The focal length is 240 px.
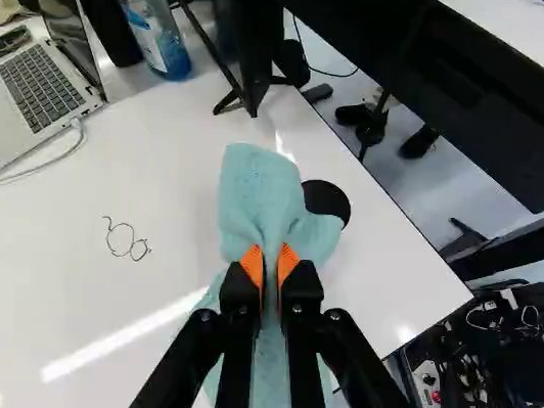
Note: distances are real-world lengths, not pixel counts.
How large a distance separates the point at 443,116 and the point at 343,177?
176 millimetres

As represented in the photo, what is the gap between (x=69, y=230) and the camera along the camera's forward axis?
0.338 meters

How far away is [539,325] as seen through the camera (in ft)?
2.421

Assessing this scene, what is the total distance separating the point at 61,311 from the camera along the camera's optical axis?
289 millimetres

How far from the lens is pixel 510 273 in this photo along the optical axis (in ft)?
3.359

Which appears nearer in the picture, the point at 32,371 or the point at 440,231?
the point at 32,371

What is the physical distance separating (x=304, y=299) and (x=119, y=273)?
284mm

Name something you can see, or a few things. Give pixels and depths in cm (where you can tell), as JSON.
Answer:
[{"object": "blue spray bottle", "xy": [157, 33], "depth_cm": 39.7}, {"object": "round black disc", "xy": [325, 202], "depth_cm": 34.3}, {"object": "tabletop", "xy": [45, 253], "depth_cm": 32.4}, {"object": "laptop", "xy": [29, 94], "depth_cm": 45.7}, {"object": "towel", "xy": [260, 196]}, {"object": "black monitor stand", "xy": [250, 79], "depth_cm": 31.9}]

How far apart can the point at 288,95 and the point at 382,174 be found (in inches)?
38.58

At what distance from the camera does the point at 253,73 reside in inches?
12.48

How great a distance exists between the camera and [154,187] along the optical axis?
1.203ft

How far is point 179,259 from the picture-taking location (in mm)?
315

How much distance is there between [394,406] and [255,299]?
0.069 metres

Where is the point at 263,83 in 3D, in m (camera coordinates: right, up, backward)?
(-0.012, 0.172, -0.354)

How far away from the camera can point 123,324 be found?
281 mm

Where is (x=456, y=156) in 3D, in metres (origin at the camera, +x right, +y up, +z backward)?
(0.961, 0.245, -1.288)

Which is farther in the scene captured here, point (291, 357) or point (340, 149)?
point (340, 149)
